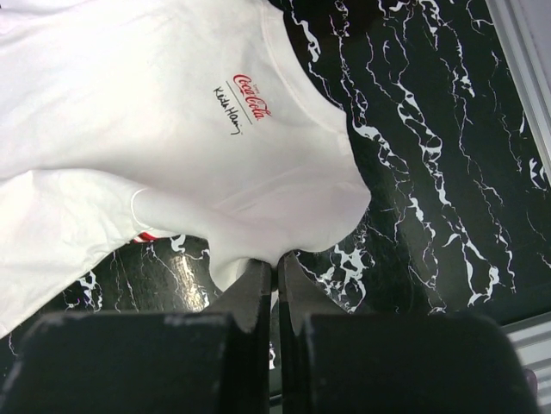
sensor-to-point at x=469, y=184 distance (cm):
39.1
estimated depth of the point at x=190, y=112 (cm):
40.9
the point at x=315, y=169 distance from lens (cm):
39.7
